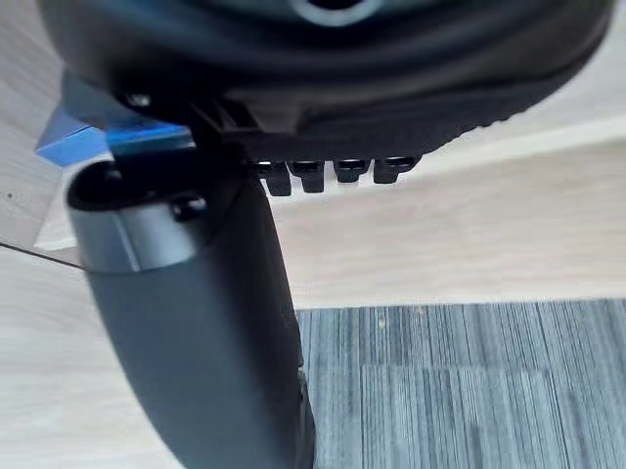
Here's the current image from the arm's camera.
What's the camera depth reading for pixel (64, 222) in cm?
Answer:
36.8 centimetres
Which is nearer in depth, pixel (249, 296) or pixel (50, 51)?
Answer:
pixel (249, 296)
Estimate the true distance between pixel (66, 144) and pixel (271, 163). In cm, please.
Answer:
43.7 centimetres
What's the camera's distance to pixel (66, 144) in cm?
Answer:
37.6 centimetres
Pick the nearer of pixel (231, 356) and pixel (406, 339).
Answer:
pixel (231, 356)
